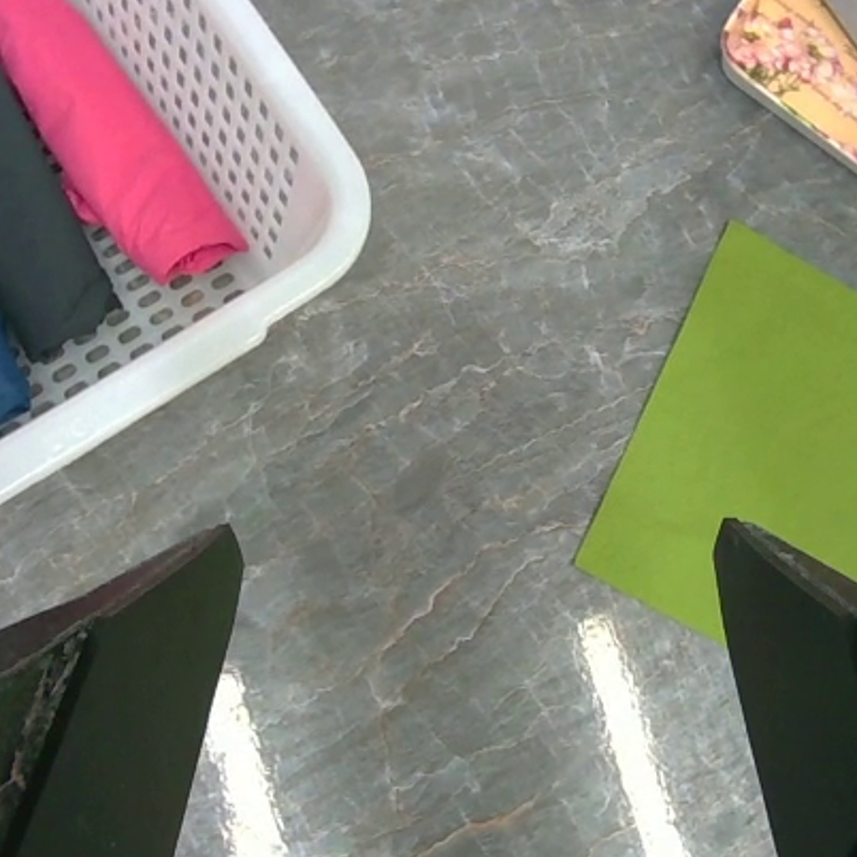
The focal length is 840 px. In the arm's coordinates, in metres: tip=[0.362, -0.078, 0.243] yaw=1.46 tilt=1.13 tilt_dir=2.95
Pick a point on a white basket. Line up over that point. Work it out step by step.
White basket: at (167, 7)
Where the gripper would land: (401, 610)
Error right in the image ≈ -0.102 m
Error up in the image ≈ 0.229 m
Image right, in the arm's axes = (cos(yaw), sin(yaw)) = (cos(1.46), sin(1.46)) = (0.111, 0.994)
Image up, in the arm's axes = (-sin(yaw), cos(yaw)) = (-0.994, 0.111)
Move = error right * image right + error up * image up = -0.102 * (0.111, 0.994) + 0.229 * (-0.994, 0.111) = (-0.239, -0.076) m
Goal = tip + move = (0.362, -0.078) + (-0.239, -0.076) = (0.123, -0.154) m
Length of the move = sqrt((-0.239)^2 + (-0.076)^2) = 0.251 m
Already lined up (within 0.02 m)? 0.251 >= 0.02, so no
